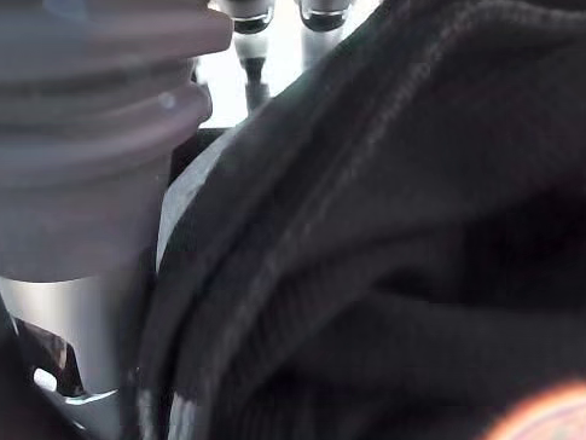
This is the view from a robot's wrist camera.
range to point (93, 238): 5.8 centimeters
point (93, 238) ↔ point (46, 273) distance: 1.0 centimeters
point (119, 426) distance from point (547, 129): 9.7 centimeters
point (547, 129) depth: 6.5 centimeters
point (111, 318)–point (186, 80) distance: 4.3 centimeters
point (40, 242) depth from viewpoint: 5.7 centimeters
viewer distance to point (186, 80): 6.2 centimeters
